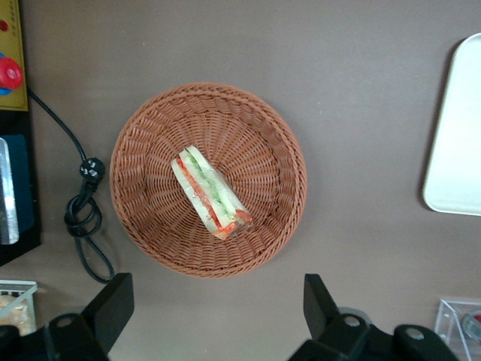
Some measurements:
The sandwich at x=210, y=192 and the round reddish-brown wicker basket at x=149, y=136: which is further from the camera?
the round reddish-brown wicker basket
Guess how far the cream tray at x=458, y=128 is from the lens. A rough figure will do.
approximately 44cm
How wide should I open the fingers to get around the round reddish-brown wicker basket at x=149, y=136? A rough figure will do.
approximately 29cm
